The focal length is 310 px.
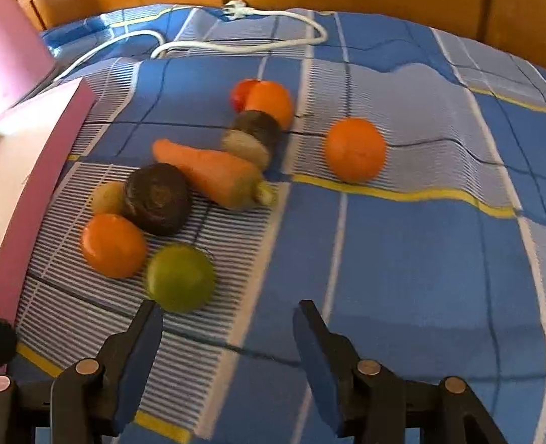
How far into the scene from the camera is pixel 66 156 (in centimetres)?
21.6

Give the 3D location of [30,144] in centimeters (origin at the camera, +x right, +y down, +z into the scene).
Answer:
(-24.6, -8.2, 24.0)

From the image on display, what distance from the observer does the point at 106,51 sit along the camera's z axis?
346 millimetres

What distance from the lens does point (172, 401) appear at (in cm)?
11.5

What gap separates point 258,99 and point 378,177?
9.2 centimetres

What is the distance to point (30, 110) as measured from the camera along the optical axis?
0.26m

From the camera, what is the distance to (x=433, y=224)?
162 millimetres

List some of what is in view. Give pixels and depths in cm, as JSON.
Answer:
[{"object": "green fruit", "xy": [180, 277], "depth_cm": 12.9}, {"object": "bedspread", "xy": [435, 275], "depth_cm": 14.5}]

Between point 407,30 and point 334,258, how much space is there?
1.037 feet

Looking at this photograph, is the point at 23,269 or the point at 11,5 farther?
the point at 11,5

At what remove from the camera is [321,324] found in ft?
0.33

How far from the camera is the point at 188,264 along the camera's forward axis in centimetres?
13.1

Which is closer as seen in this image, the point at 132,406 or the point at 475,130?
the point at 132,406

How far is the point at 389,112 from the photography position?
22.2 cm

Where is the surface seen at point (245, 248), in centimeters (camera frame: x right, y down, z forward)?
(-1.5, 1.4, 16.3)

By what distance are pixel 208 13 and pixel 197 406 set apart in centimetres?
44.8

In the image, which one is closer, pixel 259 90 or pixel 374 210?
pixel 374 210

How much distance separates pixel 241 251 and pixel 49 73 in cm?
41.0
